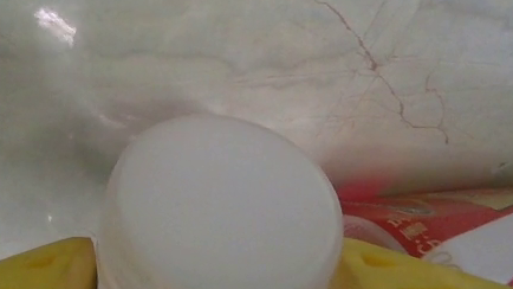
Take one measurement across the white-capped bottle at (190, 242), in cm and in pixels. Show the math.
True size ≈ 3.8 cm
Opposite edges: (97, 242), (342, 242)
Apparent size = 342 − 97 = 245 px
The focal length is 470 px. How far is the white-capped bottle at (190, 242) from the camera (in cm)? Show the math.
Distance from the camera = focal length × true size / apparent size = 470 × 3.8 / 245 = 7.3 cm
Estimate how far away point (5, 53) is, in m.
0.080
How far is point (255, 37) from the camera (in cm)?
9.4
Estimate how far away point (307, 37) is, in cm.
9.7
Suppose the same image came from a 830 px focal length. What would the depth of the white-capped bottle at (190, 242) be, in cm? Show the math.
Distance from the camera = focal length × true size / apparent size = 830 × 3.8 / 245 = 12.9 cm
